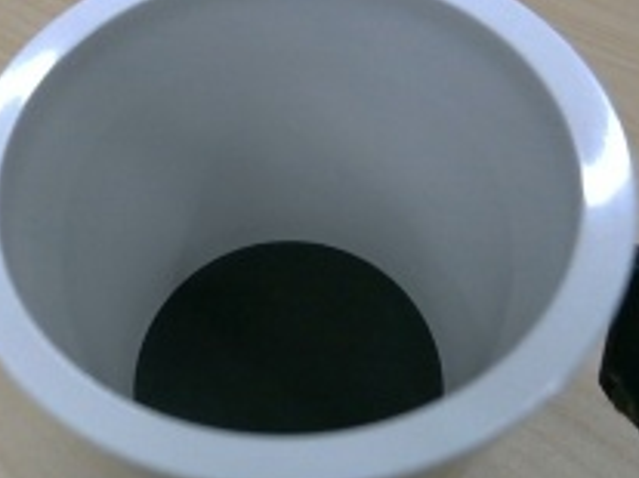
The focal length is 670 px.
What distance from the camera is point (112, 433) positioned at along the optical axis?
74 mm

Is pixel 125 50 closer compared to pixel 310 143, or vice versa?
pixel 125 50

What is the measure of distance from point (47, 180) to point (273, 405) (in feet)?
0.204

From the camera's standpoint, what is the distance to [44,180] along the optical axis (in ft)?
0.332

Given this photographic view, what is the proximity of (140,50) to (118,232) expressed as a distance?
0.035 m

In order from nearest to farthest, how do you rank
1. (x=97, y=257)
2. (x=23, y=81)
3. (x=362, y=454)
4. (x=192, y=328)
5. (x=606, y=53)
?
(x=362, y=454)
(x=23, y=81)
(x=97, y=257)
(x=192, y=328)
(x=606, y=53)

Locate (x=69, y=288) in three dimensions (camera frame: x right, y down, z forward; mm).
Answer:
(-39, 8, 100)

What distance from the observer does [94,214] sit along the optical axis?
11.5 centimetres

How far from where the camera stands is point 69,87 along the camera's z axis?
10.2 cm

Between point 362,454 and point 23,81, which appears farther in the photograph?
point 23,81

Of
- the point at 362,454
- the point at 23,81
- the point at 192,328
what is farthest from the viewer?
the point at 192,328

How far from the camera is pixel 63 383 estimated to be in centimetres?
7.6

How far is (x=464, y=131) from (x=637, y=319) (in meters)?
0.036

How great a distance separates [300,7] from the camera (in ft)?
0.369

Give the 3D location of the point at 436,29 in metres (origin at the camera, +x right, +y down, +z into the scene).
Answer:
(0.018, -0.033, 0.110)

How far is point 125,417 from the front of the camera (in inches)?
2.92

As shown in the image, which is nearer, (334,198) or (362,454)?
(362,454)

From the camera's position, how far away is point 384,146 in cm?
11.7

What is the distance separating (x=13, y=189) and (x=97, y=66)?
1.01 inches

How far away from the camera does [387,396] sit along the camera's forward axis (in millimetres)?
124

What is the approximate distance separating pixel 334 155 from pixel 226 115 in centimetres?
2.2

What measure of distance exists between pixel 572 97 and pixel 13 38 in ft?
0.677

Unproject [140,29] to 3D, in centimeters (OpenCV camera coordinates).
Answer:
(-2.9, -3.5, 10.6)
